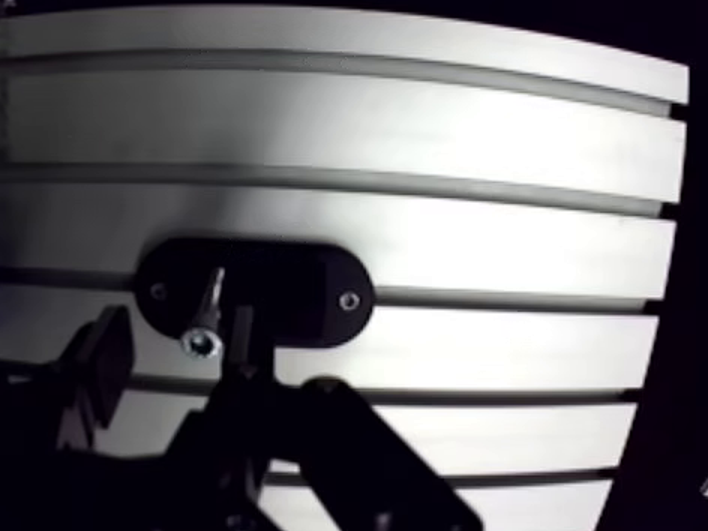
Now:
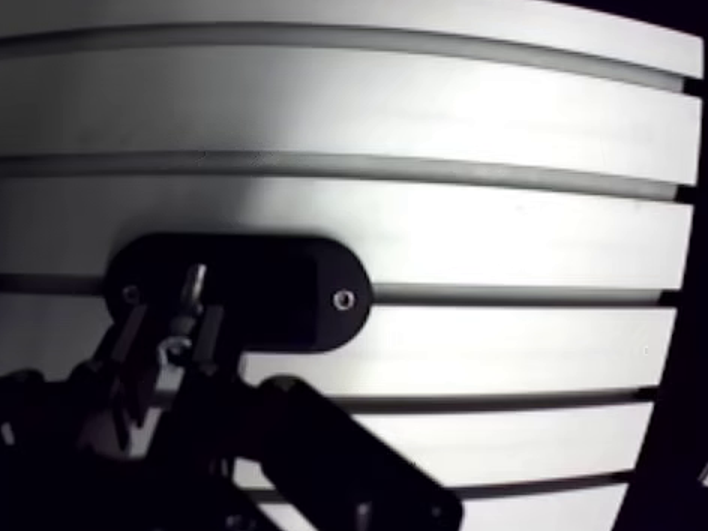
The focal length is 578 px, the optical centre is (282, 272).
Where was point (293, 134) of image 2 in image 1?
[308, 151]
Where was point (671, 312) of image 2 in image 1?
[653, 320]
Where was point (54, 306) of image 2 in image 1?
[88, 300]
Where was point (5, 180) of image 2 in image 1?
[46, 184]
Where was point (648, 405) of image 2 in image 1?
[632, 406]
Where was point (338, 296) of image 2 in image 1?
[344, 298]
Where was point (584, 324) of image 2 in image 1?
[570, 329]
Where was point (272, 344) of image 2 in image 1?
[282, 339]
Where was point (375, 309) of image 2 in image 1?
[377, 310]
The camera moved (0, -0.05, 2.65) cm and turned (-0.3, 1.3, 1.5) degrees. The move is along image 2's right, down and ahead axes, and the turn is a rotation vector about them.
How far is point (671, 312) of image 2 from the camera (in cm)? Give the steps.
Same point in image 1: (653, 320)
Lens distortion: too large to triangulate
Depth ≈ 22.8 cm
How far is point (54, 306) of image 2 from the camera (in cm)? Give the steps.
Same point in image 1: (88, 300)
Lens distortion: too large to triangulate
Depth ≈ 23.1 cm
